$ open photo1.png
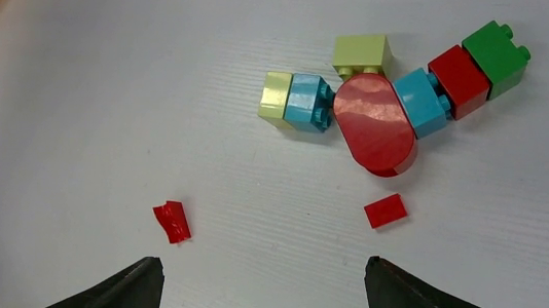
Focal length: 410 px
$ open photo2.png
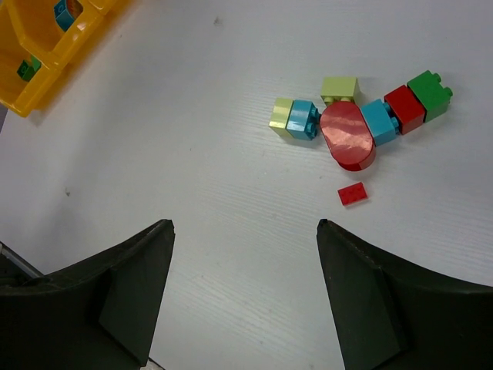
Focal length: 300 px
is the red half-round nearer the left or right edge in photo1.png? right
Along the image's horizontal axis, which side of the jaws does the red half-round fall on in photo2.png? right
